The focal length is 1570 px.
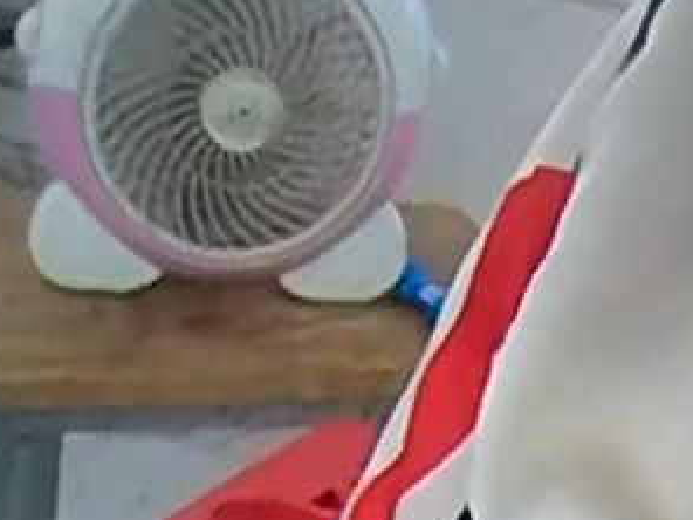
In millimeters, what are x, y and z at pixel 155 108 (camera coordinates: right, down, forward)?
(-117, -92, 955)

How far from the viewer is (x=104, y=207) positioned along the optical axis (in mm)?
955

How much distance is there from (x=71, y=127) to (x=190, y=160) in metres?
0.08

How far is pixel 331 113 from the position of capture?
98.2 cm

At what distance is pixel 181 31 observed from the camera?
972 millimetres

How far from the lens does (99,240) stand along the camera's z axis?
954mm

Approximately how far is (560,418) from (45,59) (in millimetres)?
704

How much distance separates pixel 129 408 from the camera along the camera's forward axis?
890 millimetres

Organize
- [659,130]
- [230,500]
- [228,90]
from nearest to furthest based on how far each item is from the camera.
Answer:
1. [659,130]
2. [228,90]
3. [230,500]

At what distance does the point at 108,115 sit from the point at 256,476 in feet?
2.20

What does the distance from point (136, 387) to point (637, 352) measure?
2.152 feet

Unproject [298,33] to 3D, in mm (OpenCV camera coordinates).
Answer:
(-29, -136, 949)

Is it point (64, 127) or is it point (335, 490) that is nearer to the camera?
point (64, 127)

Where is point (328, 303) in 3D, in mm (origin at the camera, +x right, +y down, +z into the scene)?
(-12, 29, 1031)

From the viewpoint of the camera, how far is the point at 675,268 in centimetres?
25.7

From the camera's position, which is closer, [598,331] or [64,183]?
[598,331]

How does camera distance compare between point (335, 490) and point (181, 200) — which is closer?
point (181, 200)

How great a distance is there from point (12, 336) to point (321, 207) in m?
0.22

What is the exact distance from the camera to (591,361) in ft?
0.85

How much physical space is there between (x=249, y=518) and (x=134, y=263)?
59.2 cm

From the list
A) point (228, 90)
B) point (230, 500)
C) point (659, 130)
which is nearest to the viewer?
point (659, 130)

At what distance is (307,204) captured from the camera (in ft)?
3.27

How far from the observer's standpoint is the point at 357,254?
1.01 meters
